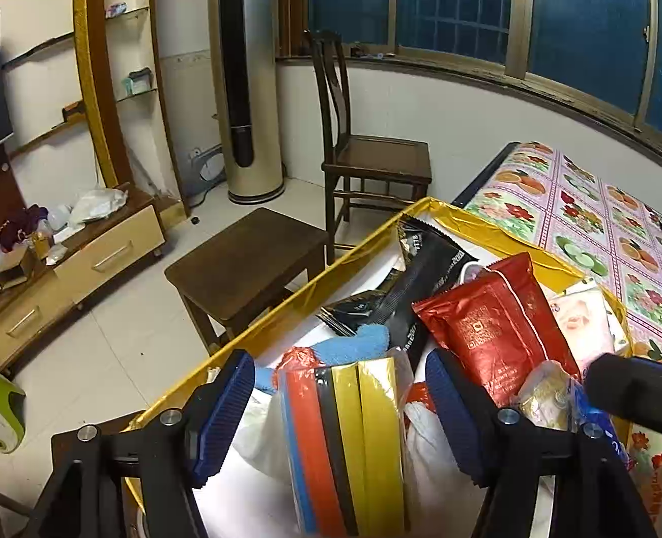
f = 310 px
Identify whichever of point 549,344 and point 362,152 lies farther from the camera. Point 362,152
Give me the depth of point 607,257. 0.305 metres
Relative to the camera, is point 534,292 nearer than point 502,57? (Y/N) Y
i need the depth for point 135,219 1.252 metres
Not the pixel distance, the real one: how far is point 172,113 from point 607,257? 2.029 metres
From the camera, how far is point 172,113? 1.541 metres
